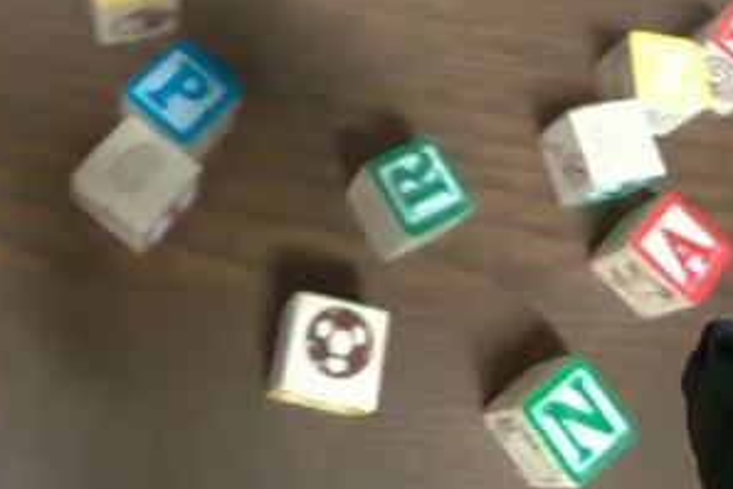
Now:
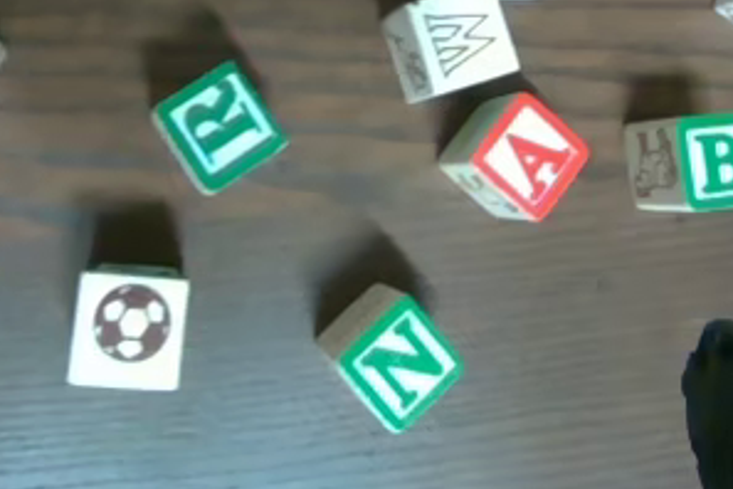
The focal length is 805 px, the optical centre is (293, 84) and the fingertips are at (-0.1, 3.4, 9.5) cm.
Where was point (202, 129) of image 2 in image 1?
[404, 186]
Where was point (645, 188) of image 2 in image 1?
out of view
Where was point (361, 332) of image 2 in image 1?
[538, 385]
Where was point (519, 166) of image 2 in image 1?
[672, 254]
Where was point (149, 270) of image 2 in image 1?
[352, 301]
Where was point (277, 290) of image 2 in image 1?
[447, 357]
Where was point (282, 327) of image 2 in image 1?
[453, 391]
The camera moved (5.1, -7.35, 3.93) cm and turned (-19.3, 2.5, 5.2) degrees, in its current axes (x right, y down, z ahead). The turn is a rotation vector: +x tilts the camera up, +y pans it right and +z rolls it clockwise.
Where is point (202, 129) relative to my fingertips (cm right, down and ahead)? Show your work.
In image 1: (404, 186)
Lens distortion: small
With the camera's turn undone = (404, 186) rotated by (19.3, -2.5, -5.2) degrees = (366, -97)
Parallax in y = -97 − 129 = -226 px
Pixels from centre = -97 − 84 = -181 px
Depth = (focal length × move down − pixels from centre × move ahead) ÷ parallax = (805 × (-7.35) − (-181) × 3.93) ÷ (-226) = (-5916.75 − (-711.33)) ÷ (-226) = -5205.42 ÷ (-226) = 23.0 cm
Right of the camera = (x − centre x) × depth ÷ focal length = (202 − 293) × 23.0 ÷ 805 = -2.6 cm
Down from the camera = (y − centre y) × depth ÷ focal length = (129 − 84) × 23.0 ÷ 805 = 1.3 cm
From the fingertips = (right, down, depth) − fingertips = (-2.6, 1.3, 23.0) − (-0.1, 3.4, 9.5) = (-2.5, -2.1, 13.5) cm
Would the fingertips close on that exact spot? no
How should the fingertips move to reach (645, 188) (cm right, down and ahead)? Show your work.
In image 1: out of view, so can't triangulate
Estimated depth ≈ 27.6 cm
Right of the camera = (x − centre x) × depth ÷ focal length = (645 − 293) × 27.6 ÷ 805 = 12.1 cm
Down from the camera = (y − centre y) × depth ÷ focal length = (188 − 84) × 27.6 ÷ 805 = 3.6 cm
From the fingertips = (right, down, depth) − fingertips = (12.1, 3.6, 27.6) − (-0.1, 3.4, 9.5) = (12.2, 0.2, 18.1) cm
Would the fingertips close on that exact spot? no
